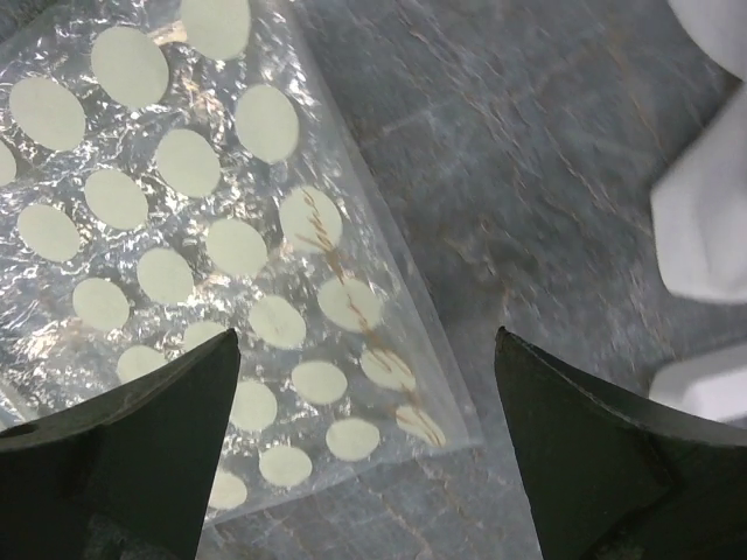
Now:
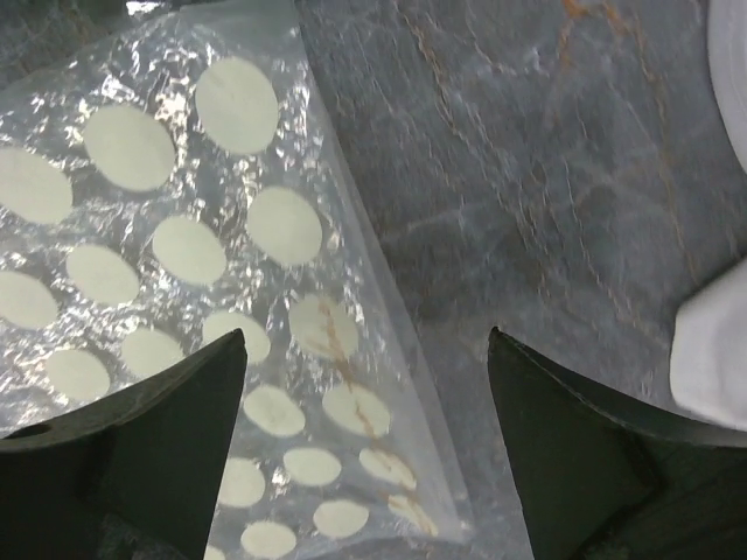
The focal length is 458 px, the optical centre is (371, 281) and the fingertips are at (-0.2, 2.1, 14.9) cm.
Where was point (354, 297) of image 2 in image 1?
[335, 186]
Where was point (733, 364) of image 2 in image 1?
[718, 241]
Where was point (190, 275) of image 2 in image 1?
[191, 189]
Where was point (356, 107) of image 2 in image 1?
[324, 21]
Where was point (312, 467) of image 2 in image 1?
[319, 384]
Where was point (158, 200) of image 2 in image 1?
[158, 116]
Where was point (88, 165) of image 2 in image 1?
[97, 89]
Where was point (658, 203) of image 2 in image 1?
[615, 83]
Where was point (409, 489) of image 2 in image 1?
[410, 391]
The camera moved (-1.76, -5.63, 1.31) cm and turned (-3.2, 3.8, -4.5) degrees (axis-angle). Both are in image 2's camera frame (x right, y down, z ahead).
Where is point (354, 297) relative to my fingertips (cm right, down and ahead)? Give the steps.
In image 1: (335, 186)
Lens distortion: small
Without the rotation = (335, 186) rotated by (3.2, -3.8, 4.5) degrees = (312, 154)
Shift in y = 154 - 297 = -143 px
Pixels from centre = 154 - 281 = -127 px
Depth = (focal length × move down - pixels from centre × move ahead) / shift = (458 × (-5.63) - (-127) × 1.31) / (-143) = (-2578.54 - (-166.37)) / (-143) = -2412.17 / (-143) = 16.9 cm
Right of the camera = (x - centre x) × depth / focal length = (354 - 371) × 16.9 / 458 = -0.6 cm
Down from the camera = (y - centre y) × depth / focal length = (297 - 281) × 16.9 / 458 = 0.6 cm
Offset = (right, down, depth) - fingertips = (-0.6, 0.6, 16.9) - (-0.2, 2.1, 14.9) = (-0.4, -1.5, 2.0) cm
Would the fingertips close on that exact spot? no
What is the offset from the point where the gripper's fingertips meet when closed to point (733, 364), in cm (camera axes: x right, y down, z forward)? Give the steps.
In image 1: (718, 241)
Lens distortion: small
Without the rotation = (718, 241) rotated by (3.2, -3.8, 4.5) degrees = (677, 243)
Shift in y = 243 - 364 = -121 px
Pixels from centre = 243 - 281 = -38 px
Depth = (focal length × move down - pixels from centre × move ahead) / shift = (458 × (-5.63) - (-38) × 1.31) / (-121) = (-2578.54 - (-49.78)) / (-121) = -2528.76 / (-121) = 20.9 cm
Right of the camera ≈ 16.8 cm
Down from the camera ≈ 3.9 cm
Offset = (right, down, depth) - fingertips = (16.8, 3.9, 20.9) - (-0.2, 2.1, 14.9) = (17.0, 1.8, 6.0) cm
Would the fingertips close on that exact spot? no
